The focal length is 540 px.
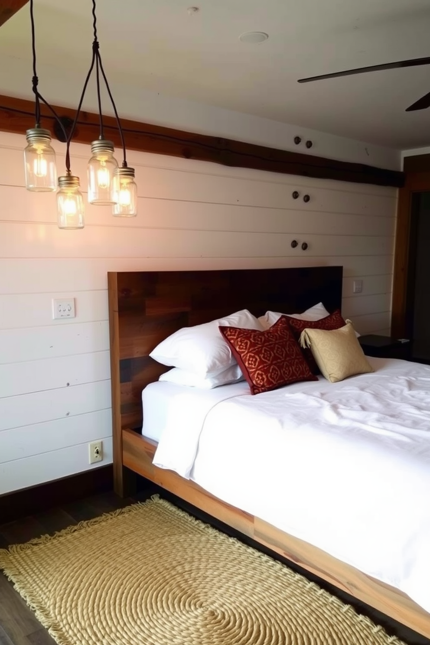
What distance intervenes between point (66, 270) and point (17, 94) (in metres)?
0.87

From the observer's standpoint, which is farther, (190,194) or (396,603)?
(190,194)

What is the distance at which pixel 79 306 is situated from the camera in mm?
2857

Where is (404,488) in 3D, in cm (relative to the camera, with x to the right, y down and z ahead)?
(61, 54, 173)

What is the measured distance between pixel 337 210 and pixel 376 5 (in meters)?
2.24

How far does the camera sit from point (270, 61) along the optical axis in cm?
262

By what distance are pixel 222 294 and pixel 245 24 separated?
153 centimetres

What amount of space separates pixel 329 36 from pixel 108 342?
6.13 feet

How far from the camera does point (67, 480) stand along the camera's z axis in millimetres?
2908

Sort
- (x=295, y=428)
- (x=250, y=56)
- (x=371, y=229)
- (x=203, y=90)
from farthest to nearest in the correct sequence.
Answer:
(x=371, y=229)
(x=203, y=90)
(x=250, y=56)
(x=295, y=428)

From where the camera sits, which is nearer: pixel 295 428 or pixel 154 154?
pixel 295 428

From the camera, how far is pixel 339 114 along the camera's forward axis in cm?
356

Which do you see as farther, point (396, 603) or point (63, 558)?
point (63, 558)

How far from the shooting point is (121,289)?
2.85 m

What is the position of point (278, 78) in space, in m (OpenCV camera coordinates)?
(0.34, -1.30, 2.87)

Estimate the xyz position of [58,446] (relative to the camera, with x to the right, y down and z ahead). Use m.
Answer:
(-0.84, 0.66, 2.87)

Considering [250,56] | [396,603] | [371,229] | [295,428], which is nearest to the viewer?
[396,603]

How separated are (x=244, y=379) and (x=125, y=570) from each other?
114cm

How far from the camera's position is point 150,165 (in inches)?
120

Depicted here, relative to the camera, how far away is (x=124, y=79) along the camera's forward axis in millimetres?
2855

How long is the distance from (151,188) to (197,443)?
4.90 ft

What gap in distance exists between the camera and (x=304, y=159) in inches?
153

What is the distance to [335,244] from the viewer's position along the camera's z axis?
4293 mm
